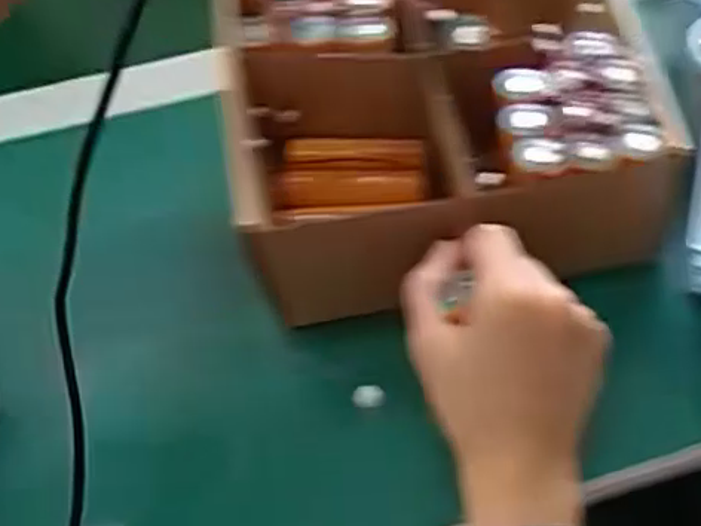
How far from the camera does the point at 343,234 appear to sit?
0.363 meters

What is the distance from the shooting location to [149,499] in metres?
0.376

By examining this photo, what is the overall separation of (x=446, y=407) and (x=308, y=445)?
8.1 cm

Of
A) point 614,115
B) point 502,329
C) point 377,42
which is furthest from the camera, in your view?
point 377,42

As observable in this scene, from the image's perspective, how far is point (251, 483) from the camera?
0.371 metres

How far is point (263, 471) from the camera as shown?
0.373m

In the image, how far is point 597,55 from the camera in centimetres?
38.2

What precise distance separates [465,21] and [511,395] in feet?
0.640

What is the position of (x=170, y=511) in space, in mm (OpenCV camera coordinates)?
(-77, 109, 370)

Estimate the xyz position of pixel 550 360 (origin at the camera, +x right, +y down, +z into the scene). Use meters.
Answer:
(0.077, 0.037, 0.311)

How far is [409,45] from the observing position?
0.410 m

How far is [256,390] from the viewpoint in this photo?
0.398 m

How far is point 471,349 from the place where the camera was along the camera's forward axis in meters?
0.323

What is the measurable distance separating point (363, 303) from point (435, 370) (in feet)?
0.257

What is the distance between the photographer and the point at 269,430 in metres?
0.385

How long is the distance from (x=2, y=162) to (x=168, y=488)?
227 mm

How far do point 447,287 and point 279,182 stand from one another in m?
0.137

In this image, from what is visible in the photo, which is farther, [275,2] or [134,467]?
[275,2]

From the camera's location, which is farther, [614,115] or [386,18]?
[386,18]

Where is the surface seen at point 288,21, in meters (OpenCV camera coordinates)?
(-0.027, -0.116, 0.433)

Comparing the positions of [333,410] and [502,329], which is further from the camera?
[333,410]

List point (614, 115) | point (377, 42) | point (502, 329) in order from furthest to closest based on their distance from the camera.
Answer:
point (377, 42), point (614, 115), point (502, 329)

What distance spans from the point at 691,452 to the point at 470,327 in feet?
0.384
